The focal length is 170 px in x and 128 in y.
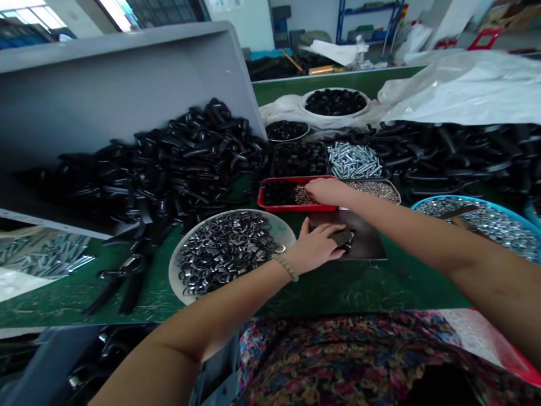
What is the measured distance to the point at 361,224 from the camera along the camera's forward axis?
39.1cm

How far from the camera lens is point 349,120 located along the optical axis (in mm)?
554

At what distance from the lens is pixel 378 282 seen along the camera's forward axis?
318 mm

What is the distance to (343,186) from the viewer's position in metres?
0.34

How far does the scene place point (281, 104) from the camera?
0.65m

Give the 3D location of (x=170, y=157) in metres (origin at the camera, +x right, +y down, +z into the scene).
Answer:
(-0.289, -0.179, 0.543)

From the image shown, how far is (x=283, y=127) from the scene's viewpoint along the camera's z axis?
0.65m

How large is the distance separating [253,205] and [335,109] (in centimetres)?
56.5

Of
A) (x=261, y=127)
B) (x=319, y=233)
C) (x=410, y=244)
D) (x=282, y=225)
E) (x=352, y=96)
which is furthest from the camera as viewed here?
(x=352, y=96)

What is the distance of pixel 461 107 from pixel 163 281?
0.81 m

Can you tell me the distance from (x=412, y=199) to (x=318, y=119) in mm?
502

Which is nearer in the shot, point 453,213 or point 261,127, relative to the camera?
point 453,213

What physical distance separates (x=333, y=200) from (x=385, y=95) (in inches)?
27.20

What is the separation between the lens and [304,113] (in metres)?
0.64

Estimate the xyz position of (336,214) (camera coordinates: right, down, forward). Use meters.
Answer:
(0.171, 0.038, 0.431)

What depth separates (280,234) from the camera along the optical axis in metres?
0.43

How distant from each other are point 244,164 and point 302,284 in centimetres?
46.8

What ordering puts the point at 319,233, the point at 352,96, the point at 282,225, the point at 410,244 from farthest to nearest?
1. the point at 352,96
2. the point at 282,225
3. the point at 319,233
4. the point at 410,244

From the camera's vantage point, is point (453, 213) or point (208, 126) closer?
point (453, 213)

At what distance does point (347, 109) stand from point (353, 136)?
0.18 m

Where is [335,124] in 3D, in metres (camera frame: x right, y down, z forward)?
(0.229, -0.365, 0.564)

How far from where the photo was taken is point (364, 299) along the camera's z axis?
0.31 metres

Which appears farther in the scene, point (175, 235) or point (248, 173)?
point (248, 173)
